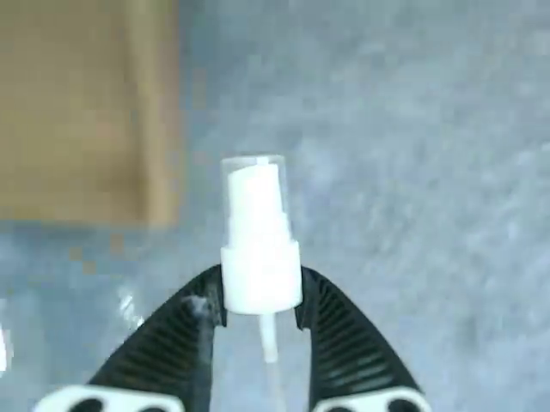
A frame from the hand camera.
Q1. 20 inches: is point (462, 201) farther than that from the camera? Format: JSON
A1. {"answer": false}

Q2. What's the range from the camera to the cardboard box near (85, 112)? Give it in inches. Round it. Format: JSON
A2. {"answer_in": 7}

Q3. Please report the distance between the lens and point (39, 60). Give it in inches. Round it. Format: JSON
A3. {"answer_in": 6}

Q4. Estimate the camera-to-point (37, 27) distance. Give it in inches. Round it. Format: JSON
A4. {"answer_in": 6}

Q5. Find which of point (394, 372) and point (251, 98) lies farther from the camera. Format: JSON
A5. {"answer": "point (251, 98)"}

